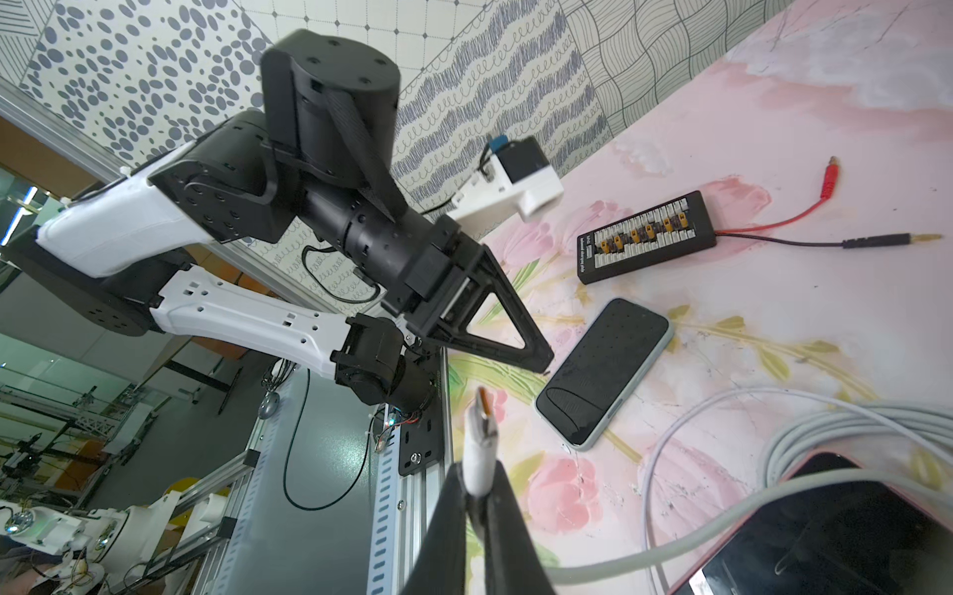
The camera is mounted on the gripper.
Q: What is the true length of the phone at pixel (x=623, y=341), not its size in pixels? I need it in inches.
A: The longest measurement of the phone at pixel (x=623, y=341) is around 5.8 inches.
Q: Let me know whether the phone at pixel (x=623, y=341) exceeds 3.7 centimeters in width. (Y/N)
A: Y
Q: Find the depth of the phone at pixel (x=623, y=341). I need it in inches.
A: From the lens, the phone at pixel (x=623, y=341) is about 13.3 inches away.
